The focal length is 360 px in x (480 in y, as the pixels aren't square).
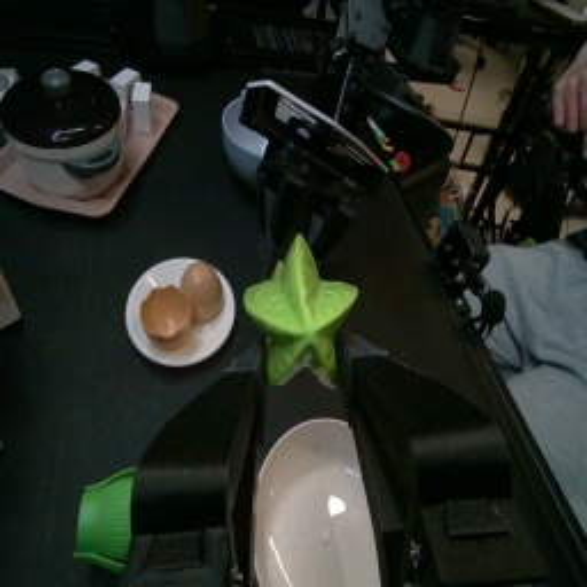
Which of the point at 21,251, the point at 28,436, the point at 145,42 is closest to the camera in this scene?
the point at 28,436

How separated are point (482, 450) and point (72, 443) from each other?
0.968ft

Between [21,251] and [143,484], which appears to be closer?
[143,484]

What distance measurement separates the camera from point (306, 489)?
0.280 m

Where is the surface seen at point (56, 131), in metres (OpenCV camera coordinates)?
(-0.235, -0.121, 0.350)

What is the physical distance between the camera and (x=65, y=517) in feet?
0.813

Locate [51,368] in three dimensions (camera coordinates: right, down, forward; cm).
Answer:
(-20.5, 4.5, 30.0)

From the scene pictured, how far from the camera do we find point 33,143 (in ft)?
1.121

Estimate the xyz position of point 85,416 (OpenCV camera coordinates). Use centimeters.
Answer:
(-16.7, 7.2, 28.5)

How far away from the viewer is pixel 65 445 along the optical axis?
0.888ft

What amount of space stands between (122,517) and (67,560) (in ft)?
0.201

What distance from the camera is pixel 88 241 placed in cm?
37.4

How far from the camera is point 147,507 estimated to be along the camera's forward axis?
0.069 m

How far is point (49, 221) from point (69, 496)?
0.759 feet

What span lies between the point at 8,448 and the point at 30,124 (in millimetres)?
229

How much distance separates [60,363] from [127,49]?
45.2 cm

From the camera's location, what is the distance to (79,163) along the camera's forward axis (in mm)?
364

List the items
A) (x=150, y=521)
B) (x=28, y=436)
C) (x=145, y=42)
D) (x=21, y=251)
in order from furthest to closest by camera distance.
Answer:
(x=145, y=42)
(x=21, y=251)
(x=28, y=436)
(x=150, y=521)

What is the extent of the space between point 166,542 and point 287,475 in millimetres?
221

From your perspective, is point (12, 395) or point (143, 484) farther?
point (12, 395)

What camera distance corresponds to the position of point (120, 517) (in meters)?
0.213

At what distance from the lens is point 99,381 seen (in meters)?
0.300
